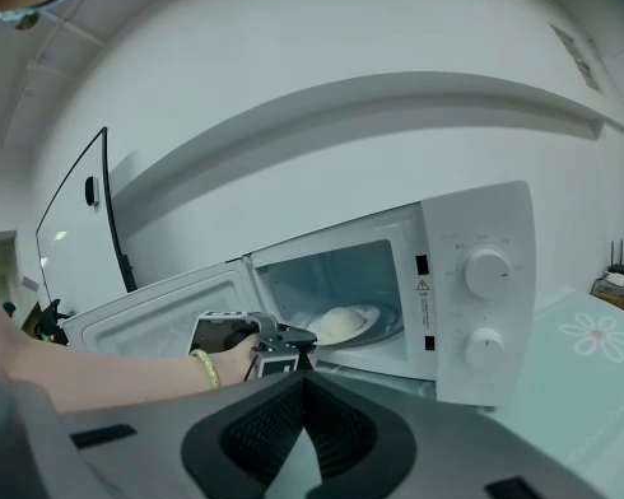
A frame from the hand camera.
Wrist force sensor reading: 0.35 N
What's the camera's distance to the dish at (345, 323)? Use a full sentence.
The distance from the camera to the dish at (345, 323) comes out to 33.9 cm.
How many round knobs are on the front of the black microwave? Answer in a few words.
Two, but the microwave is white.
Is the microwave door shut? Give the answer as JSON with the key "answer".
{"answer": "no"}
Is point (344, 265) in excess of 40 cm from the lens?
yes
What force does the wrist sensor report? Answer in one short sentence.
The wrist sensor reports a force of 0.35 N.
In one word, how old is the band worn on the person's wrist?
Unknown
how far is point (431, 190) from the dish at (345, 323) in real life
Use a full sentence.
Between the dish at (345, 323) and point (431, 190), the distance is 67.5 cm.
